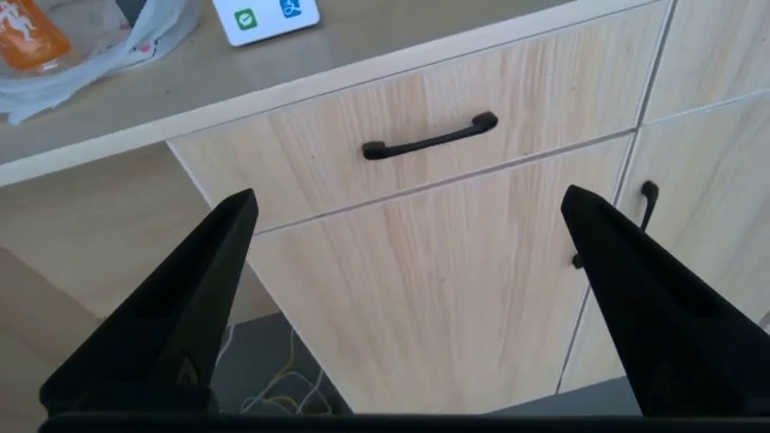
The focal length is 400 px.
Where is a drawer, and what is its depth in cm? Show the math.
Position in the image: (557, 82)
Opposite edges: (201, 188), (650, 63)
Size in the image = sqrt((650 - 201)^2 + (188 - 63)^2) = 466 px
True size: about 46.1 cm
Depth = focal length * true size / size in the image = 400 * 46.1 / 466 = 39.6 cm
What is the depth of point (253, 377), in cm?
117.5
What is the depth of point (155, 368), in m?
0.06
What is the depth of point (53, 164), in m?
0.32
